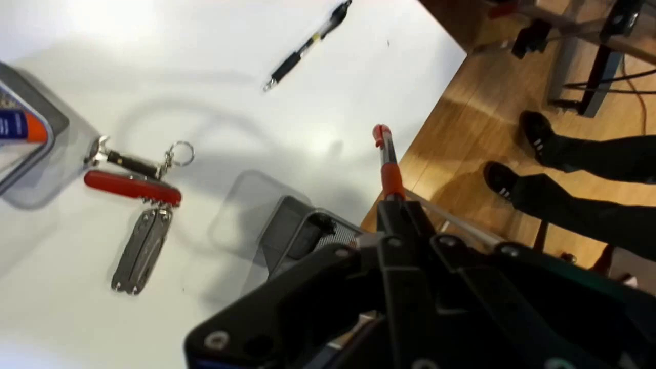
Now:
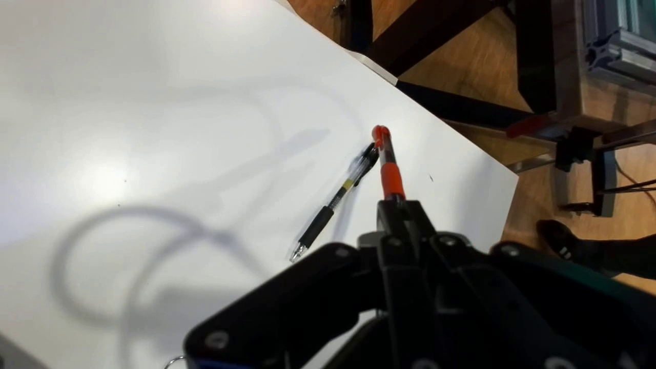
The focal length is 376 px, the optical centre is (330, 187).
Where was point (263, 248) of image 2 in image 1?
[243, 77]
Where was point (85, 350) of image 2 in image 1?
[118, 124]
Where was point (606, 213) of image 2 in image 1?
[589, 114]
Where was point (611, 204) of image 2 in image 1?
[597, 105]
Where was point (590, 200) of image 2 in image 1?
[579, 98]
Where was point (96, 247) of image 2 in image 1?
[121, 54]
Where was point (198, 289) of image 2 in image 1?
[194, 98]
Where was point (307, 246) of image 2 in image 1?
[278, 81]
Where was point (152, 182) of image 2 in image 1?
[161, 9]
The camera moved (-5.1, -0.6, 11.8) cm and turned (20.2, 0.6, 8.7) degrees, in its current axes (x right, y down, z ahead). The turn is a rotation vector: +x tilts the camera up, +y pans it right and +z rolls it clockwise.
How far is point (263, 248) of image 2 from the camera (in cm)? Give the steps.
In image 1: (243, 77)
Lens distortion: small
With the camera's turn undone = (243, 77) rotated by (-20.2, -0.6, -8.7) degrees = (236, 226)
Shift in x = 236 - 263 = -27 px
Pixels from centre = 236 - 330 = -94 px
Depth = (focal length × move right - pixels from centre × move ahead) / shift = (376 × (-5.1) - (-94) × 11.8) / (-27) = (-1917.6 - (-1109.2)) / (-27) = -808.4 / (-27) = 29.9 cm
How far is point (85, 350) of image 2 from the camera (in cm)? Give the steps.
In image 1: (118, 124)
Lens distortion: small
With the camera's turn undone = (118, 124) rotated by (-20.2, -0.6, -8.7) degrees = (112, 292)
Shift in y = 292 - 350 = -58 px
Pixels from centre = 292 - 187 = 105 px
Depth = (focal length × move down - pixels from centre × move ahead) / shift = (376 × (-0.6) - 105 × 11.8) / (-58) = (-225.6 - 1239) / (-58) = -1464.6 / (-58) = 25.3 cm
